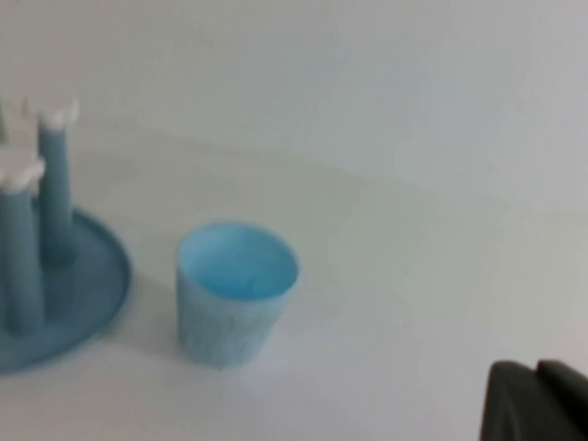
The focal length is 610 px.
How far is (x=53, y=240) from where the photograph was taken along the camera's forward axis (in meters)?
0.443

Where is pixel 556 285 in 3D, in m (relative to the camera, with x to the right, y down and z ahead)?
(0.247, 0.061, 0.588)

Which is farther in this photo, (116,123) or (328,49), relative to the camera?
(116,123)

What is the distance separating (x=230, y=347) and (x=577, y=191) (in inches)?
18.39

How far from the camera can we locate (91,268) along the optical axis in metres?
0.462

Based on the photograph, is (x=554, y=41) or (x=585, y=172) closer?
(x=554, y=41)

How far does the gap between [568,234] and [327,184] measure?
26.5 cm

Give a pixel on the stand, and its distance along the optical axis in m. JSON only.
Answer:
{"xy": [90, 290], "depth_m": 0.444}

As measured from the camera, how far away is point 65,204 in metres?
0.433

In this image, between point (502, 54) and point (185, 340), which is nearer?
point (185, 340)

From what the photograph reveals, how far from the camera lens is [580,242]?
660 millimetres

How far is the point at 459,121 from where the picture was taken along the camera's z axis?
24.81 inches

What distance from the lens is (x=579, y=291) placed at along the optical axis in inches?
23.13

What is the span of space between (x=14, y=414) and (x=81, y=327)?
74 millimetres

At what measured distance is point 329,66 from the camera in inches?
23.56

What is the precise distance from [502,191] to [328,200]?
0.668 ft

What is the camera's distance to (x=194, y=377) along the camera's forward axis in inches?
15.95

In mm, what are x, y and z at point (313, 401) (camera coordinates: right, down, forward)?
(13, 122, 412)
